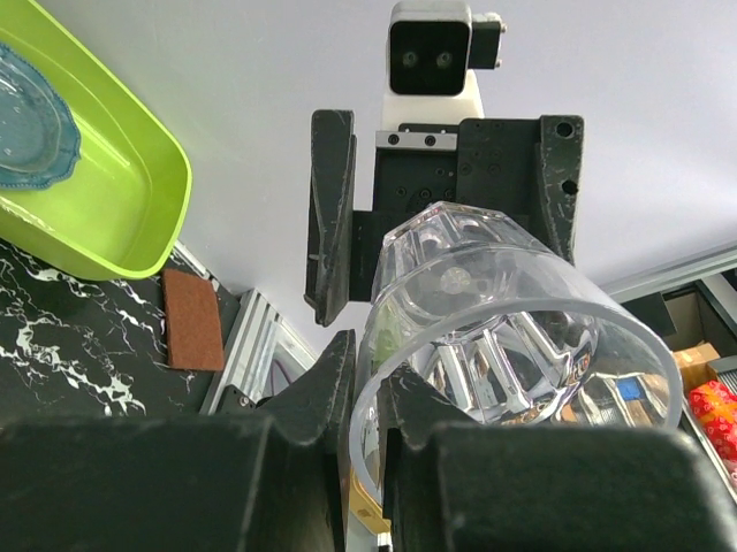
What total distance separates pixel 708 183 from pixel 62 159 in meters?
0.91

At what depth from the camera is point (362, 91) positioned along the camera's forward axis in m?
0.63

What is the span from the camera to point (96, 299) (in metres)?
0.55

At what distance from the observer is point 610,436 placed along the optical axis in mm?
33

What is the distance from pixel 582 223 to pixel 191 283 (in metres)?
0.63

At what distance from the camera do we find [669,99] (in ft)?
1.98

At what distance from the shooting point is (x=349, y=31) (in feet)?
1.90

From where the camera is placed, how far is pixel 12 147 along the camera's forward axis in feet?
1.66

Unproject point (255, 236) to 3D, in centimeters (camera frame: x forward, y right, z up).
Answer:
(79.1, -20.3, 7.8)

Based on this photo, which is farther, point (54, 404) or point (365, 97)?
point (365, 97)

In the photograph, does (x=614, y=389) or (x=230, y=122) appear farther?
(x=230, y=122)

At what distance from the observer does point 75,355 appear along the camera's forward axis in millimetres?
505

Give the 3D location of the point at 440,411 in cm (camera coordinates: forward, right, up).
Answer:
(8.2, 1.3, -2.4)

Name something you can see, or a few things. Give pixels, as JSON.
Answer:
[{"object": "tumbler", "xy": [507, 334]}]

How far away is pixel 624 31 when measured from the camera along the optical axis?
0.55 meters

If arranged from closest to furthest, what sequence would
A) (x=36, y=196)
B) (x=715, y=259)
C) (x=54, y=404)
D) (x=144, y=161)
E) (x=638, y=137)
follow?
(x=54, y=404)
(x=36, y=196)
(x=638, y=137)
(x=144, y=161)
(x=715, y=259)

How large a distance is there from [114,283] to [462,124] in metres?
0.53

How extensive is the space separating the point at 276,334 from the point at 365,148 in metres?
0.40
